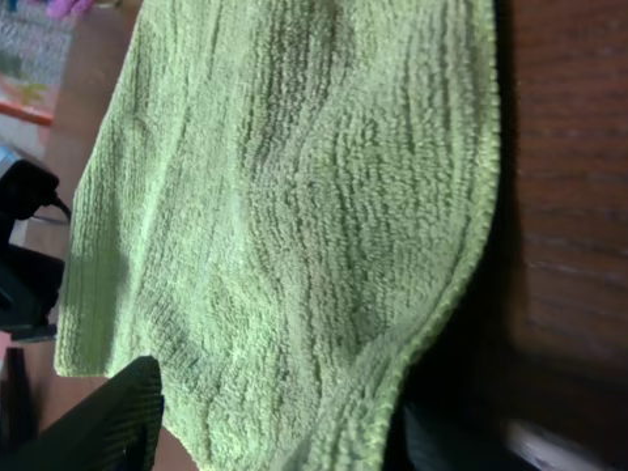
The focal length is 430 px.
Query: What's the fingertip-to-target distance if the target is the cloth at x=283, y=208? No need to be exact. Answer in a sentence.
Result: The Euclidean distance from the gripper fingertips to the cloth at x=283, y=208 is 2 inches.
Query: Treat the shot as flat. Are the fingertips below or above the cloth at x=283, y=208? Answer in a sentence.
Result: In the shot, the fingertips are below the cloth at x=283, y=208.
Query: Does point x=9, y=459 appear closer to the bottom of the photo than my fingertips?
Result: Yes.
